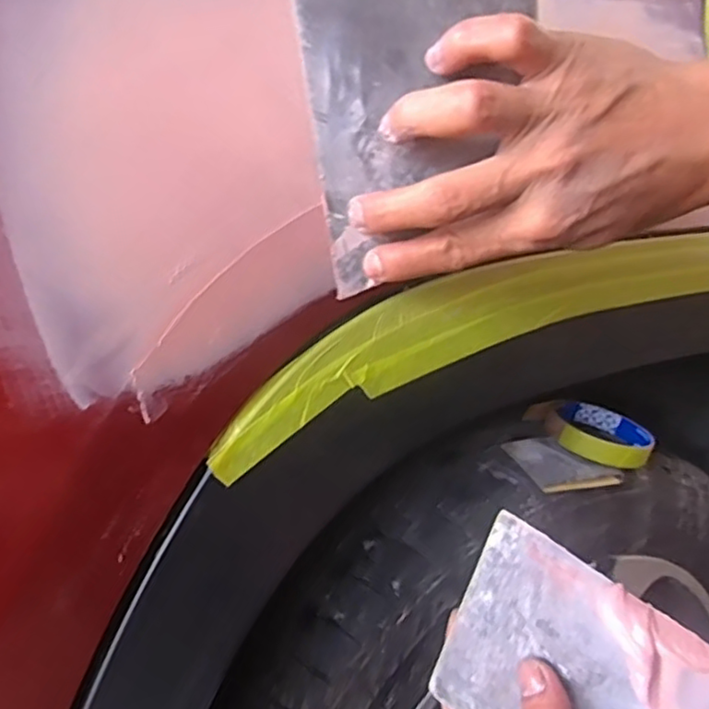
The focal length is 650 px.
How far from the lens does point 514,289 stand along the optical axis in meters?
0.387

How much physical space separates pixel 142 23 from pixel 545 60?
6.39 inches

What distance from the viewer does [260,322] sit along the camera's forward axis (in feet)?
1.008

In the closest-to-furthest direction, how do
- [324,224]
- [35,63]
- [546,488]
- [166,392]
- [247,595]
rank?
[35,63] → [166,392] → [324,224] → [247,595] → [546,488]

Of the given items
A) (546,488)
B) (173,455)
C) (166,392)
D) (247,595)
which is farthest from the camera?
(173,455)

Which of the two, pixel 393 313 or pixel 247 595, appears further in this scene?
pixel 247 595

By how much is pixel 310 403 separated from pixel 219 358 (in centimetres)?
5.6

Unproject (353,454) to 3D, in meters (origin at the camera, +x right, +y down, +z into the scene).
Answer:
(-0.002, 0.079, 0.509)

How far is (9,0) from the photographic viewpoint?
0.797ft

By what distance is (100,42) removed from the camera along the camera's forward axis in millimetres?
257

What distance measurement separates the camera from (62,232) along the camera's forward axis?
0.255 m

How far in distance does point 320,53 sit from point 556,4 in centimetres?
20.8

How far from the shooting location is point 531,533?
1.097 feet

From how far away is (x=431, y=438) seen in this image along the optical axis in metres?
0.517

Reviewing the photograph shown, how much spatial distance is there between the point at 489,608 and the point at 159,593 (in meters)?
0.203

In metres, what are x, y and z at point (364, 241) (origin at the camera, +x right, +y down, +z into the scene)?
(0.004, -0.055, 0.322)

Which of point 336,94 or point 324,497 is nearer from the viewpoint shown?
point 336,94

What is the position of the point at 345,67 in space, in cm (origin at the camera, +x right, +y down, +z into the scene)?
(-0.5, -12.3, 28.9)

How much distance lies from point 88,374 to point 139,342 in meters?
0.025

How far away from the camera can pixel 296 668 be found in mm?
418

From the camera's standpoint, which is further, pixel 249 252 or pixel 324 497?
pixel 324 497

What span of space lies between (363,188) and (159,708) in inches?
11.64

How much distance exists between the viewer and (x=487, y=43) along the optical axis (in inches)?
10.40
